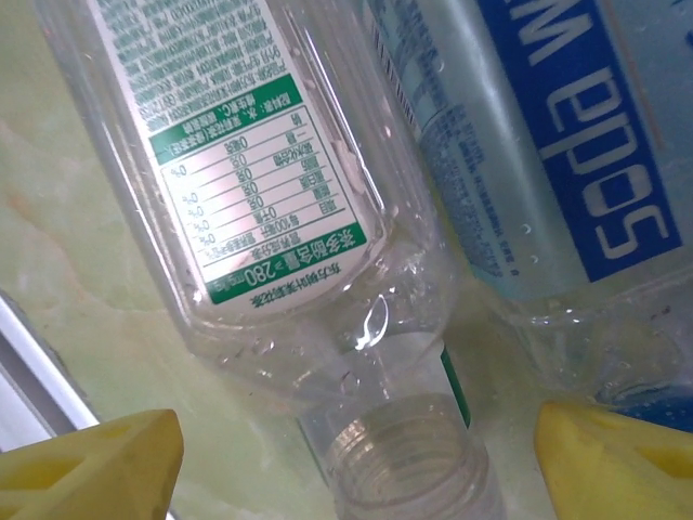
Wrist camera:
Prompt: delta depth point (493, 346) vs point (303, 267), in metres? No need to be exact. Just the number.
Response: 0.05

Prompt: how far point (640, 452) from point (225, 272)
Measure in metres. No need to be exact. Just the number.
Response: 0.08

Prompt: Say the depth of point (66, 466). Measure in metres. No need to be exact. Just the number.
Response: 0.07

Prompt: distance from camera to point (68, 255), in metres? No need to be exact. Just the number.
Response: 0.14

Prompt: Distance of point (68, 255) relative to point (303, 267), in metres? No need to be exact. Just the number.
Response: 0.11

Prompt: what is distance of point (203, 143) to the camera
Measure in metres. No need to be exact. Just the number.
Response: 0.07

